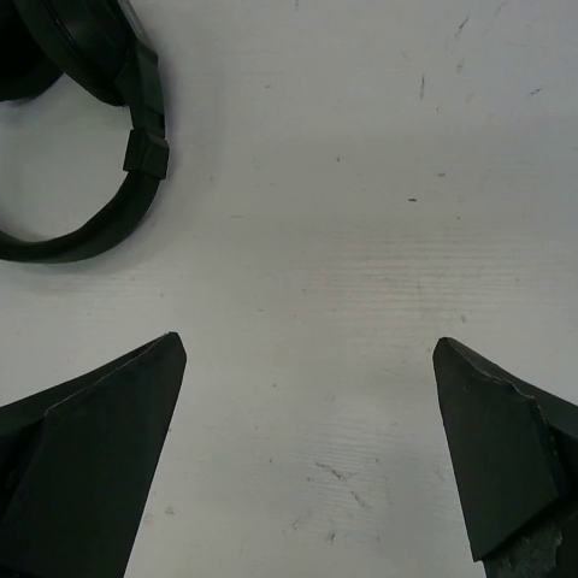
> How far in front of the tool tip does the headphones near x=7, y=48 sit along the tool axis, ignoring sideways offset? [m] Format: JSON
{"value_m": 0.218}
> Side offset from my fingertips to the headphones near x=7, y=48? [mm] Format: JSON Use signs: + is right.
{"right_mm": -193}
